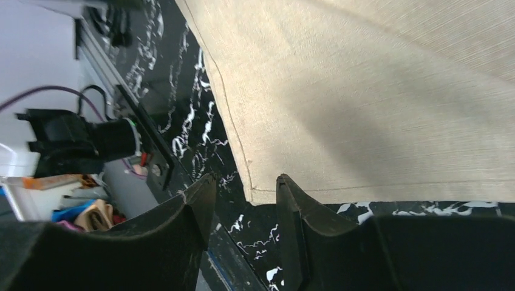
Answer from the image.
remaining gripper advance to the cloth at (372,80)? About 5.3 cm.
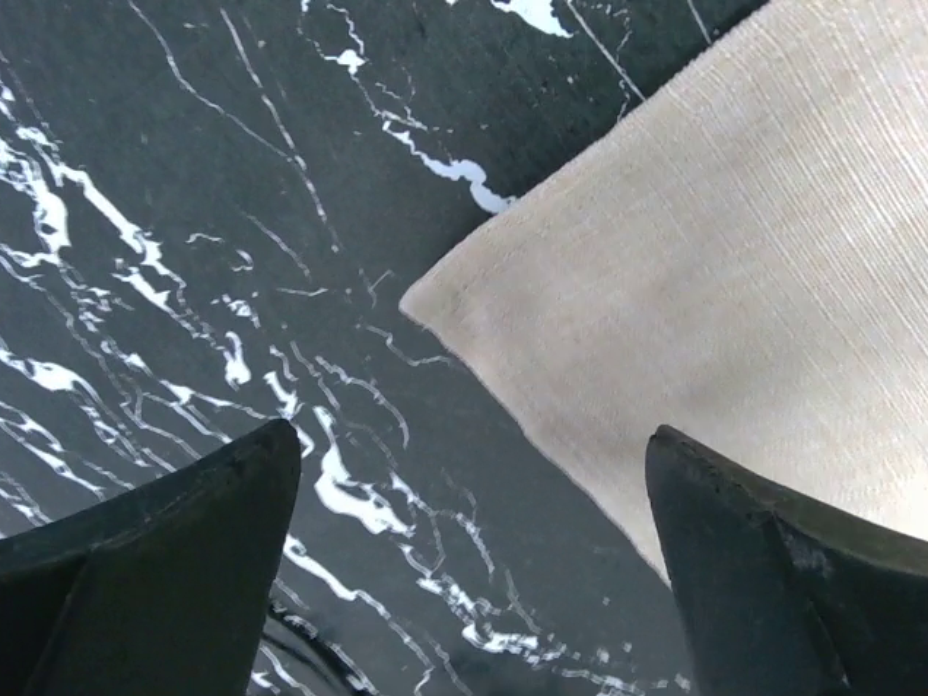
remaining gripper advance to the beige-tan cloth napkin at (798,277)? About 1.6 cm.
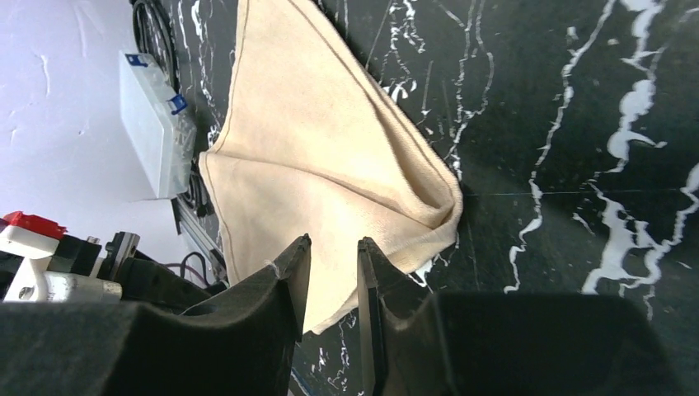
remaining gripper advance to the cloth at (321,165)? About 12.7 cm.
